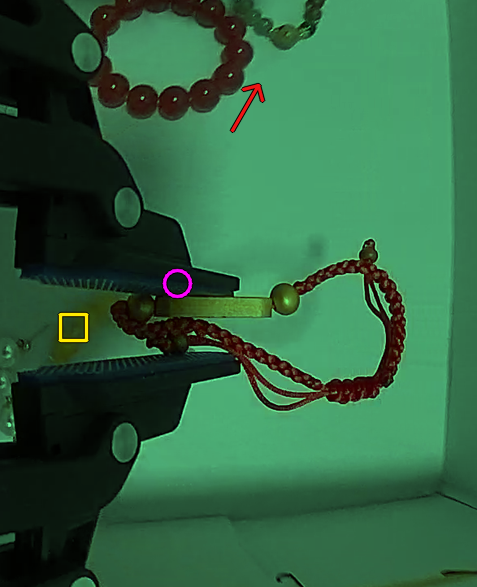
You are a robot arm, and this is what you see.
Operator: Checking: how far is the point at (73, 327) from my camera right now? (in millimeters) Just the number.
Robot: 192
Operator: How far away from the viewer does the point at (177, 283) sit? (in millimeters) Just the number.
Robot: 100
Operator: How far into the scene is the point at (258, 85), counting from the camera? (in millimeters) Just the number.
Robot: 219
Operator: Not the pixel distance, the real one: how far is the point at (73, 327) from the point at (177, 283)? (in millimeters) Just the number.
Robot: 108
